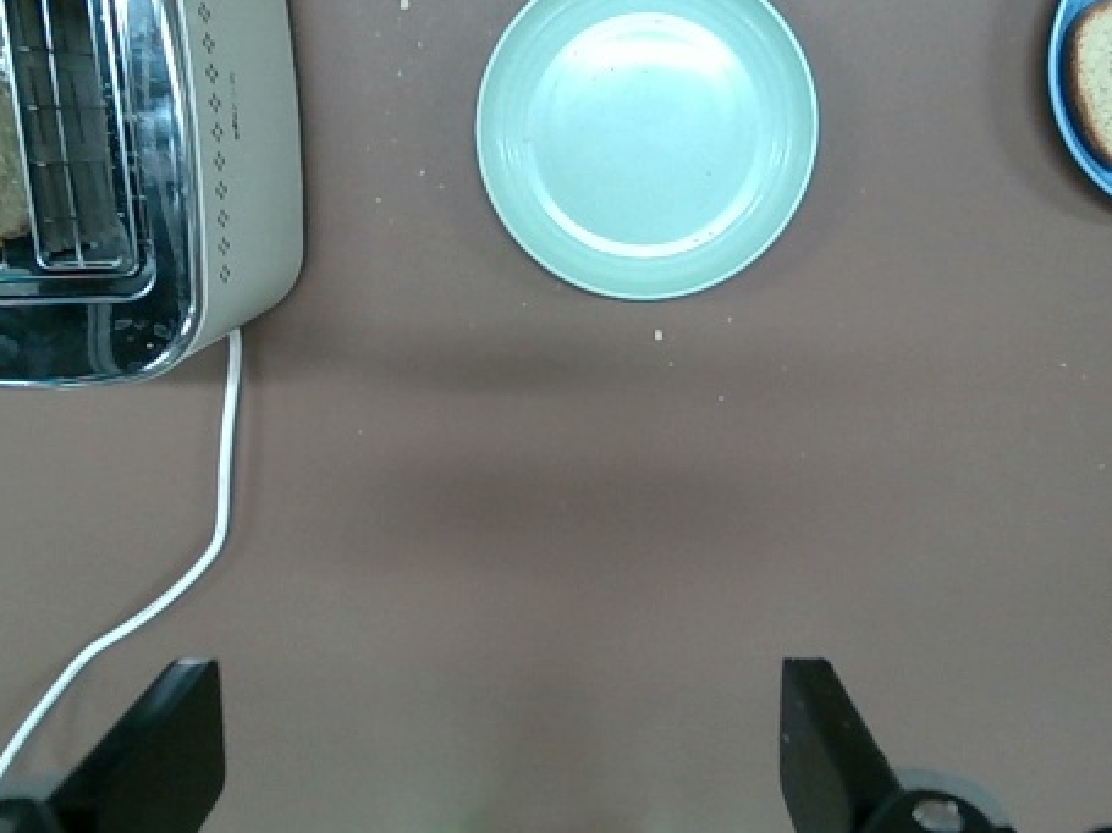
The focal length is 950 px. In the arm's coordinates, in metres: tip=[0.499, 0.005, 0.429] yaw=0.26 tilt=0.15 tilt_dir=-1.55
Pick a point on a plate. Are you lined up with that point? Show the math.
Plate: pixel (646, 113)
Spot straight below the gripper: (572, 260)
Offset right in the image ≈ 0.046 m
Offset up in the image ≈ 0.086 m
Image right, in the arm's axes = (cos(yaw), sin(yaw)) = (cos(0.26), sin(0.26)) = (0.966, 0.257)
Image up, in the arm's axes = (-sin(yaw), cos(yaw)) = (-0.257, 0.966)
Move = offset right × image right + offset up × image up = 0.046 × (0.966, 0.257) + 0.086 × (-0.257, 0.966) = (0.022, 0.095) m
Target = tip + move = (0.499, 0.005) + (0.022, 0.095) = (0.521, 0.100) m
Length of the move = √(0.022² + 0.095²) = 0.098 m
Lined up (within 0.02 m)? 0.098 ≥ 0.02, so no
